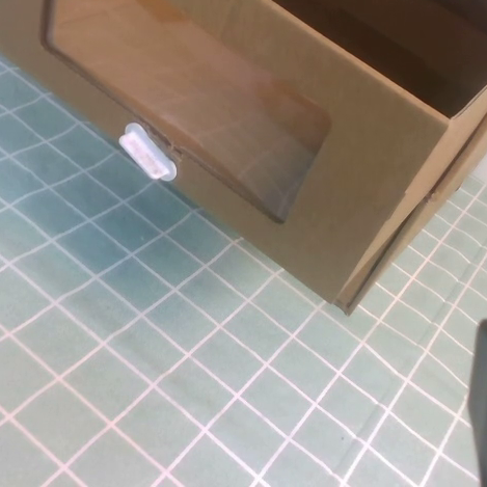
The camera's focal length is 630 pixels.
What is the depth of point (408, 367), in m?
0.53
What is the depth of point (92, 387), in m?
0.42
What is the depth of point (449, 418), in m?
0.51
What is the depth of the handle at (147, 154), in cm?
35.2
